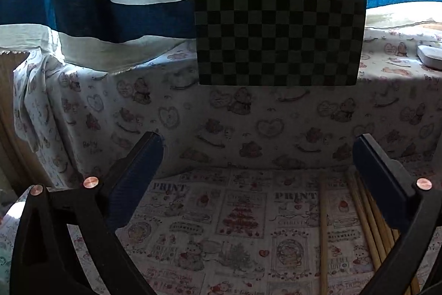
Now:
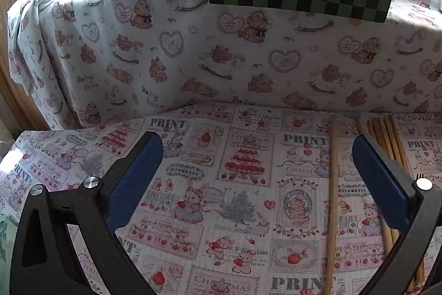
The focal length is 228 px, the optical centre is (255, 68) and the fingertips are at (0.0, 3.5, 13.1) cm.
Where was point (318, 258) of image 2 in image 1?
out of view
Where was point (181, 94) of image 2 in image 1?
[180, 161]
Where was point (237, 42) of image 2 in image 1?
[227, 115]
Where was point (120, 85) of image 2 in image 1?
[123, 152]
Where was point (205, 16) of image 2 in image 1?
[197, 94]
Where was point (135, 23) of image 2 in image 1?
[136, 98]
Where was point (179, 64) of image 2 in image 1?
[177, 135]
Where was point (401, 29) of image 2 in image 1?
[374, 86]
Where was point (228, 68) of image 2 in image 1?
[221, 138]
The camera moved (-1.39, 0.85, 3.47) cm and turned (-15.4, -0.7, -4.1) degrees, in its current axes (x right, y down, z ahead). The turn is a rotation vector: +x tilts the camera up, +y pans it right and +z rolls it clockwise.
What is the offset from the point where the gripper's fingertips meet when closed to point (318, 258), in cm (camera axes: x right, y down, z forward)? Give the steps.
Same point in image 1: out of view, so can't triangulate
Depth by eye ≈ 13.8 cm
Right of the camera ≈ 5.3 cm
Down from the camera ≈ 16.2 cm
From the fingertips = (right, down, depth) − fingertips = (5.3, 16.2, 13.8) − (0.0, 3.5, 13.1) = (5.3, 12.7, 0.7) cm
If I closed now, would that point be between the fingertips? no
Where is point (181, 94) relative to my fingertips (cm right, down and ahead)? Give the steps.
Same point in image 1: (180, 161)
Lens distortion: too large to triangulate
Depth by eye ≈ 28.7 cm
Right of the camera ≈ -9.7 cm
Down from the camera ≈ 3.3 cm
From the fingertips = (right, down, depth) − fingertips = (-9.7, 3.3, 28.7) − (0.0, 3.5, 13.1) = (-9.7, -0.2, 15.6) cm
If I closed now, would that point be between the fingertips? no
